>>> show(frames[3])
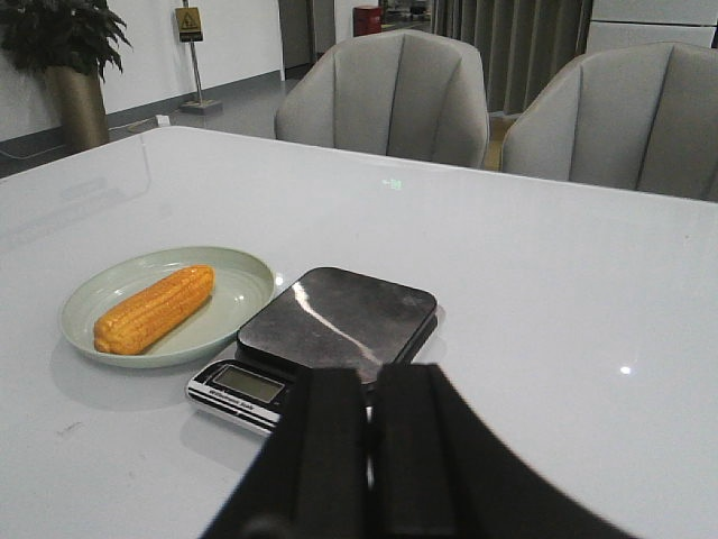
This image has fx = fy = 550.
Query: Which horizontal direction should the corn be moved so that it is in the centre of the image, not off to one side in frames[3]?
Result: right
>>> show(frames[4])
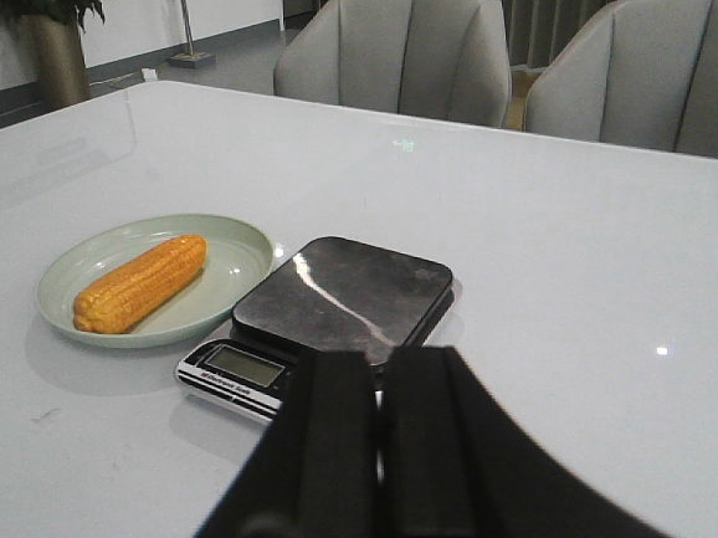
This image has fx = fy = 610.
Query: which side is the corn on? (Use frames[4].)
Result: left
